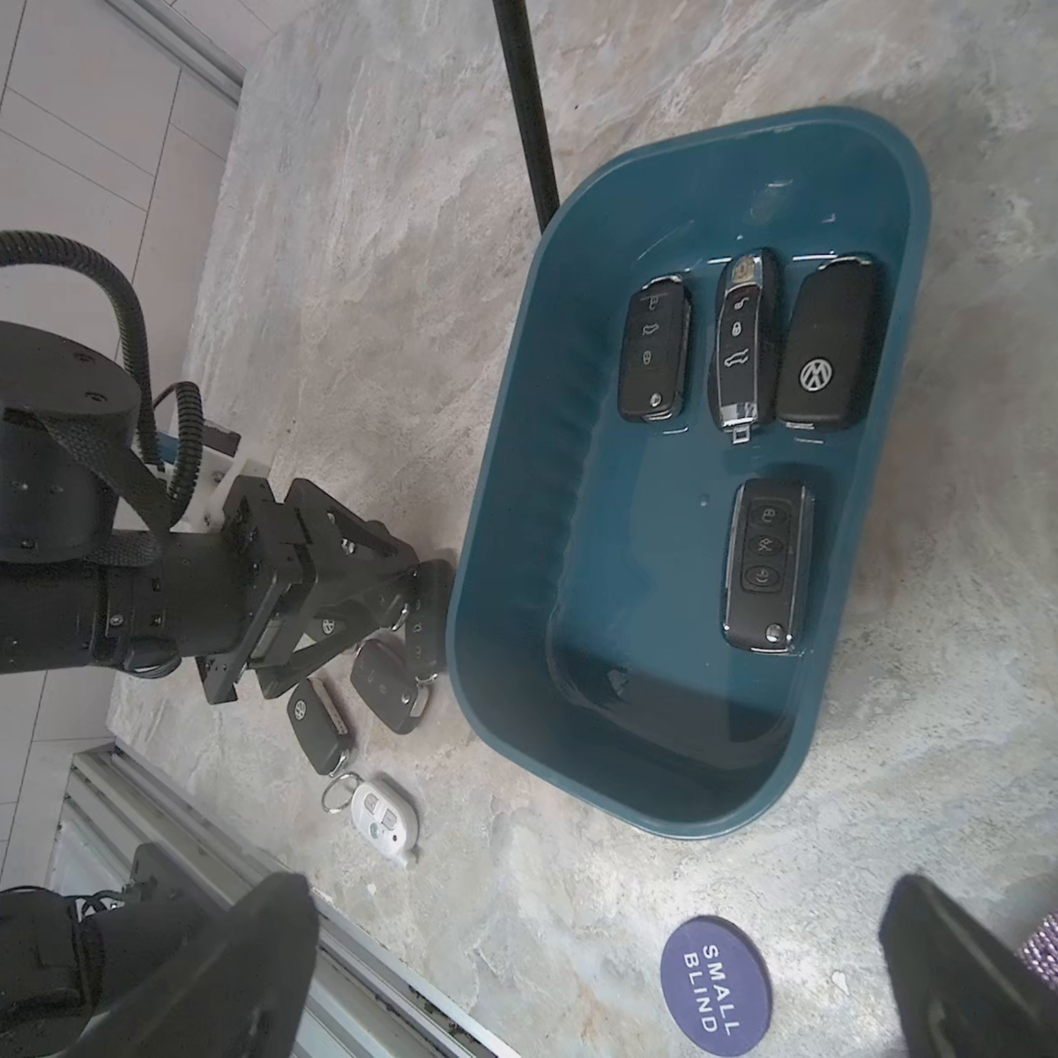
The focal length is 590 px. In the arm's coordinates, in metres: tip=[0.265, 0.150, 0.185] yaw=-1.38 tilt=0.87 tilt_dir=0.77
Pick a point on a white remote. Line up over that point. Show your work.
White remote: pixel (384, 821)
Where the gripper would land: (838, 779)
Gap right in the image ≈ -0.266 m
Gap up in the image ≈ -0.040 m
Image right, in the arm's axes = (cos(yaw), sin(yaw)) = (cos(-1.38), sin(-1.38)) = (0.190, -0.982)
Image up, in the arm's axes = (-sin(yaw), cos(yaw)) = (0.982, 0.190)
Move = gap right × image right + gap up × image up = -0.266 × (0.190, -0.982) + (-0.040) × (0.982, 0.190) = (-0.090, 0.254) m
Goal = tip + move = (0.265, 0.150) + (-0.090, 0.254) = (0.175, 0.404) m
Distance to move = √((-0.090)² + 0.254²) = 0.269 m
Lined up to begin with (within 0.02 m)? 0.269 ≥ 0.02, so no
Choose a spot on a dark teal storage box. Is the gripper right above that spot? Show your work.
Dark teal storage box: pixel (602, 685)
Where the gripper would land: (838, 779)
Gap right in the image ≈ -0.109 m
Gap up in the image ≈ 0.034 m
Image right, in the arm's axes = (cos(yaw), sin(yaw)) = (cos(-1.38), sin(-1.38)) = (0.190, -0.982)
Image up, in the arm's axes = (-sin(yaw), cos(yaw)) = (0.982, 0.190)
Move = gap right × image right + gap up × image up = -0.109 × (0.190, -0.982) + 0.034 × (0.982, 0.190) = (0.013, 0.113) m
Goal = tip + move = (0.265, 0.150) + (0.013, 0.113) = (0.278, 0.263) m
Distance to move = √(0.013² + 0.113²) = 0.114 m
Lined up (within 0.02 m)? 0.114 ≥ 0.02, so no
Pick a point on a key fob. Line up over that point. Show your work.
Key fob: pixel (767, 567)
Where the gripper would land: (838, 779)
Gap right in the image ≈ -0.016 m
Gap up in the image ≈ 0.077 m
Image right, in the arm's axes = (cos(yaw), sin(yaw)) = (cos(-1.38), sin(-1.38)) = (0.190, -0.982)
Image up, in the arm's axes = (-sin(yaw), cos(yaw)) = (0.982, 0.190)
Move = gap right × image right + gap up × image up = -0.016 × (0.190, -0.982) + 0.077 × (0.982, 0.190) = (0.073, 0.030) m
Goal = tip + move = (0.265, 0.150) + (0.073, 0.030) = (0.338, 0.180) m
Distance to move = √(0.073² + 0.030²) = 0.079 m
Lined up to begin with (within 0.02 m)? 0.079 ≥ 0.02, so no
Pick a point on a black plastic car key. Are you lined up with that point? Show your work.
Black plastic car key: pixel (655, 328)
Where the gripper would land: (838, 779)
Gap right in the image ≈ -0.064 m
Gap up in the image ≈ 0.195 m
Image right, in the arm's axes = (cos(yaw), sin(yaw)) = (cos(-1.38), sin(-1.38)) = (0.190, -0.982)
Image up, in the arm's axes = (-sin(yaw), cos(yaw)) = (0.982, 0.190)
Move = gap right × image right + gap up × image up = -0.064 × (0.190, -0.982) + 0.195 × (0.982, 0.190) = (0.179, 0.100) m
Goal = tip + move = (0.265, 0.150) + (0.179, 0.100) = (0.444, 0.250) m
Distance to move = √(0.179² + 0.100²) = 0.205 m
Lined up (within 0.02 m)? 0.205 ≥ 0.02, so no
